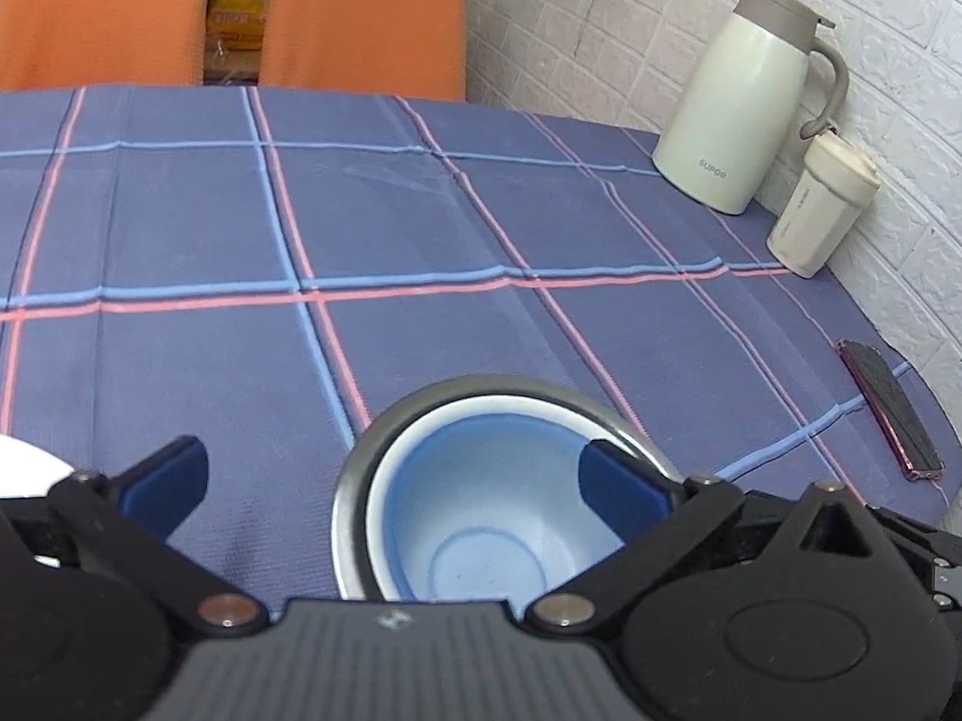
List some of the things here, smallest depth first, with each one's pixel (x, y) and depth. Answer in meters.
metal bowl: [369, 468], 0.178 m
white cup: [838, 182], 0.426 m

